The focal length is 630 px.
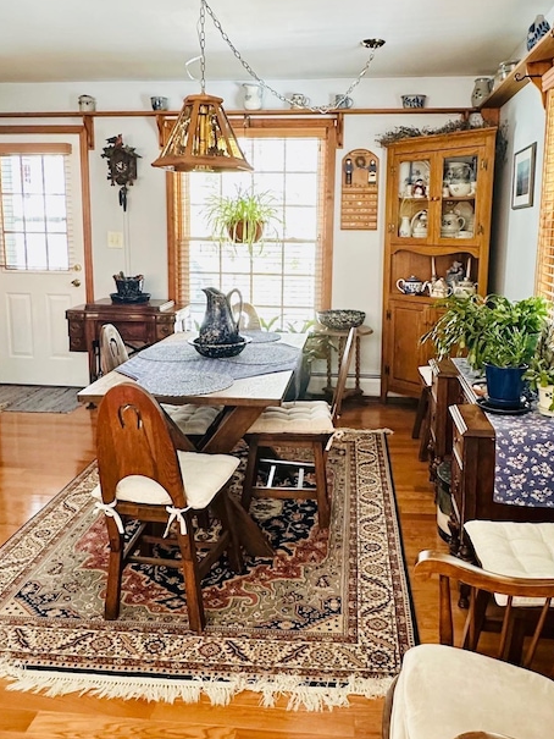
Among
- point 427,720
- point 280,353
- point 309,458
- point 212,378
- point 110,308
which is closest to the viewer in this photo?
point 427,720

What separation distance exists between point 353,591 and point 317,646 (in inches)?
13.7

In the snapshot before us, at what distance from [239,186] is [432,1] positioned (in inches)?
87.4

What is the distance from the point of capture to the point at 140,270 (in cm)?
520

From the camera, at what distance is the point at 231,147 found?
2744 mm

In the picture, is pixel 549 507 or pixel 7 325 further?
pixel 7 325

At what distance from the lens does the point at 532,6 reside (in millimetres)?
3060

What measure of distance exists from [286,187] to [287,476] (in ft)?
8.06

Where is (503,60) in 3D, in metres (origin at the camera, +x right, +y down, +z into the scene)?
(1.51, -2.06, 4.03)

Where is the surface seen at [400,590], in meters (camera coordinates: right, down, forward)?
(0.48, 0.84, 2.46)

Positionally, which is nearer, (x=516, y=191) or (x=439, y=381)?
(x=439, y=381)

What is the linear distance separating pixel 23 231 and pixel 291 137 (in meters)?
2.36

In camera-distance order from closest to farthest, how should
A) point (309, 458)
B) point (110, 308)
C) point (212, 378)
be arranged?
point (212, 378), point (309, 458), point (110, 308)

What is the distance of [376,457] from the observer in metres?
3.82

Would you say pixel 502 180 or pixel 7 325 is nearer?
pixel 502 180

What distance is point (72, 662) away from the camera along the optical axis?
2.10 meters

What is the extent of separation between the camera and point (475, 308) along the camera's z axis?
2.52 m

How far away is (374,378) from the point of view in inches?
201

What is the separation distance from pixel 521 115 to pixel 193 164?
7.15 feet

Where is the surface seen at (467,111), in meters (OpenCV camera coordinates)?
(1.40, -1.89, 4.48)

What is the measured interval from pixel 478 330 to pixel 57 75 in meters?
3.97

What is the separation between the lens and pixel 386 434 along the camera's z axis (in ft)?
13.9

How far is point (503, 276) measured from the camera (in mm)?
4086
